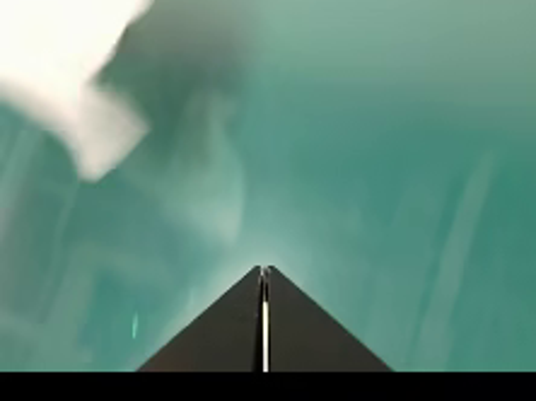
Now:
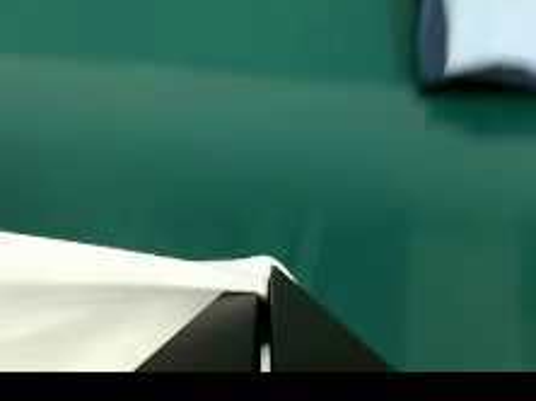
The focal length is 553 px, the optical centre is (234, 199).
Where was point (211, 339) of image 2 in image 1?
on the gripper
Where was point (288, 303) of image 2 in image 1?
on the gripper
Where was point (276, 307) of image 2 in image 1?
on the gripper
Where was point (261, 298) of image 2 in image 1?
on the gripper
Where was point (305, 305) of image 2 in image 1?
on the gripper
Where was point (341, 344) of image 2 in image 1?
on the gripper
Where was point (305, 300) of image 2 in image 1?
on the gripper
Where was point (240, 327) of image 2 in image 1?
on the gripper
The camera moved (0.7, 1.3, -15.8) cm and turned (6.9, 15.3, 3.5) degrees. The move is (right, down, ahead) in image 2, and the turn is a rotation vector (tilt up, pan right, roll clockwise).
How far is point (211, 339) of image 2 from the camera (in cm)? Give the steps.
In image 1: it moves with the camera, so can't triangulate
Estimated depth: about 11.6 cm
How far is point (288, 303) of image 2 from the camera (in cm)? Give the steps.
In image 1: it moves with the camera, so can't triangulate
Estimated depth: about 13.5 cm
